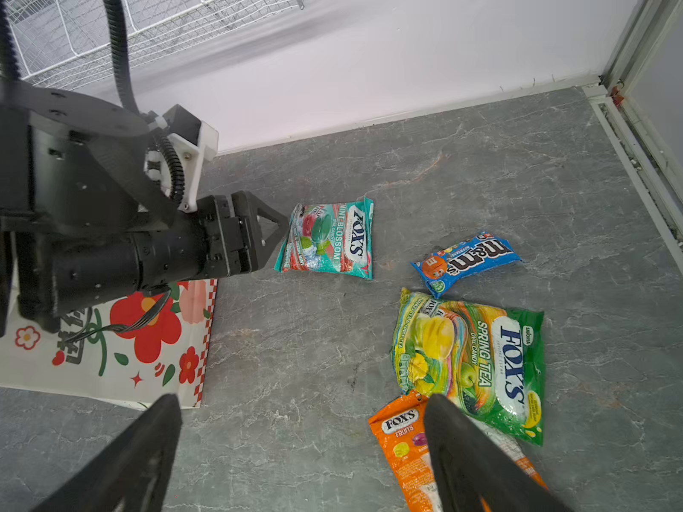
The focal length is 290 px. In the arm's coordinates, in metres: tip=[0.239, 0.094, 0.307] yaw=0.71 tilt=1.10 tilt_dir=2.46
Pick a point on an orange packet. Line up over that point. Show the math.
Orange packet: pixel (402, 446)
Going straight down, the gripper lands at: (383, 440)
Offset right in the image ~ 0.019 m
Offset up in the image ~ -0.006 m
Image right, in the arm's axes = (cos(yaw), sin(yaw)) = (cos(0.71), sin(0.71)) = (0.758, 0.652)
Image up, in the arm's axes = (-sin(yaw), cos(yaw)) = (-0.652, 0.758)
Move = offset right * image right + offset up * image up = 0.019 * (0.758, 0.652) + (-0.006) * (-0.652, 0.758) = (0.018, 0.008) m
Goal = tip + move = (0.239, 0.094) + (0.018, 0.008) = (0.257, 0.102) m
Distance to move = sqrt(0.018**2 + 0.008**2) = 0.01970 m
Lined up before the move (within 0.02 m)? 0.01970 < 0.02, so yes
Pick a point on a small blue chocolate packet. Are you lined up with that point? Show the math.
Small blue chocolate packet: pixel (464, 259)
Going straight down, the gripper lands at: (383, 440)
Offset right in the image ~ 0.132 m
Offset up in the image ~ 0.182 m
Image right, in the arm's axes = (cos(yaw), sin(yaw)) = (cos(0.71), sin(0.71)) = (0.758, 0.652)
Image up, in the arm's axes = (-sin(yaw), cos(yaw)) = (-0.652, 0.758)
Move = offset right * image right + offset up * image up = 0.132 * (0.758, 0.652) + 0.182 * (-0.652, 0.758) = (-0.019, 0.224) m
Goal = tip + move = (0.239, 0.094) + (-0.019, 0.224) = (0.220, 0.318) m
Distance to move = sqrt((-0.019)**2 + 0.224**2) = 0.225 m
Lined up (within 0.02 m)? 0.225 >= 0.02, so no
